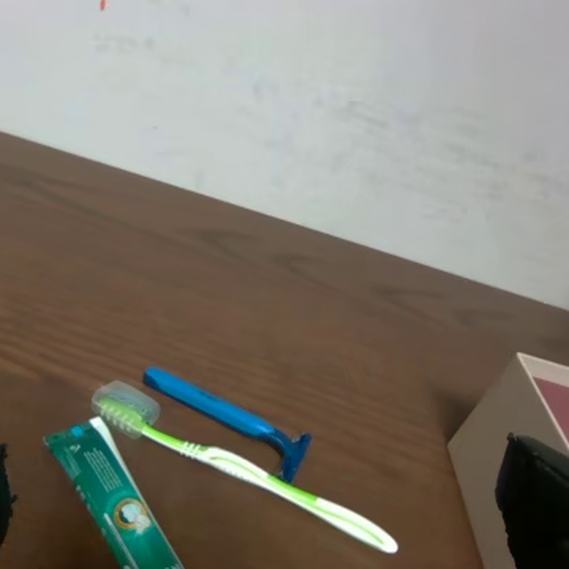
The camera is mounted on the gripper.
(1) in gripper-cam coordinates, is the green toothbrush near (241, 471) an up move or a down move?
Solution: Down
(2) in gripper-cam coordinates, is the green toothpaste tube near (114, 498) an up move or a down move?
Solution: Down
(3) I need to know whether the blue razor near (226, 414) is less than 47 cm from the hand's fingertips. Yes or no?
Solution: Yes
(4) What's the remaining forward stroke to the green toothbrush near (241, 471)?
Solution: 14.5 cm
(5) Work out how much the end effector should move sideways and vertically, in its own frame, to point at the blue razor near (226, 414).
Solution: 1.0 cm to the left, 13.9 cm down
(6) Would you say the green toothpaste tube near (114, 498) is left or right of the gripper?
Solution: Left
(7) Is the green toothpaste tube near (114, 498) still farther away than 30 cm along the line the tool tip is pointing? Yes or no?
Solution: No
